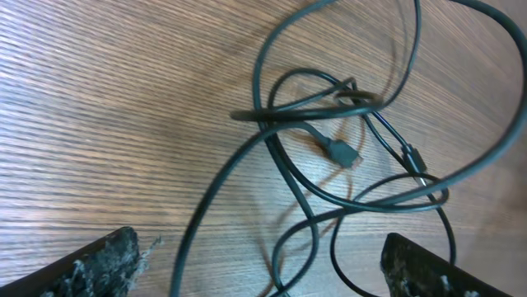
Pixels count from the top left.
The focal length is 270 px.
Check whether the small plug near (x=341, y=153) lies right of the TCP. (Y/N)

Y

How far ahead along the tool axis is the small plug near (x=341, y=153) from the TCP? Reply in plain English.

I'd say 4.1 in.

